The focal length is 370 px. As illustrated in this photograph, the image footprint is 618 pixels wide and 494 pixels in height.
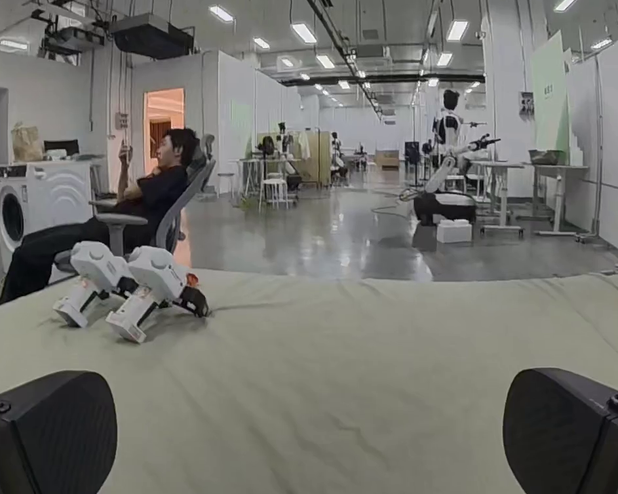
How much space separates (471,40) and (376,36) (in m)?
2.032

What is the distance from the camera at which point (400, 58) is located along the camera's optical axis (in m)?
6.836

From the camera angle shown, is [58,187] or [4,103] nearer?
[58,187]

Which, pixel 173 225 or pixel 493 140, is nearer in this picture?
pixel 173 225

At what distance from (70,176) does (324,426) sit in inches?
98.58

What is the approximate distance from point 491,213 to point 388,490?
14.146ft

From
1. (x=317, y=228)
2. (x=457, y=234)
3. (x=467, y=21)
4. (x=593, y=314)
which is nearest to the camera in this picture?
(x=593, y=314)

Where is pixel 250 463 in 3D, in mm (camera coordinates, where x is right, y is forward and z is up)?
(-69, 403, -264)

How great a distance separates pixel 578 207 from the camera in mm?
3288

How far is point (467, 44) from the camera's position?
6.108m

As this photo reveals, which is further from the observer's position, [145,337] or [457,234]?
[457,234]

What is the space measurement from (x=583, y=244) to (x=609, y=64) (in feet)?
5.481

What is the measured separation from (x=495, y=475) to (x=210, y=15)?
8362mm

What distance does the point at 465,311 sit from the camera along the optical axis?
0.809 meters

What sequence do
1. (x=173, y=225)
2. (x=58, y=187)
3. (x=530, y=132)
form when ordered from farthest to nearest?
(x=530, y=132) > (x=58, y=187) > (x=173, y=225)

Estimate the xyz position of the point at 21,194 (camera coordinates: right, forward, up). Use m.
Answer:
(-1.873, 1.934, 0.270)

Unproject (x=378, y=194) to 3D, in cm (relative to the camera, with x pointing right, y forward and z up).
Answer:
(118.1, 618.3, 87.1)

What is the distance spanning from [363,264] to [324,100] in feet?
16.811

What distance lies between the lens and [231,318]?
0.815 meters

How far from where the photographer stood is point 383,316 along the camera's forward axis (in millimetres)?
816

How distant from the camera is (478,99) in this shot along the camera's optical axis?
250.27 inches

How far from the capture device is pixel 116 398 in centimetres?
50.3

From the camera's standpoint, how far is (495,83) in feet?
16.354
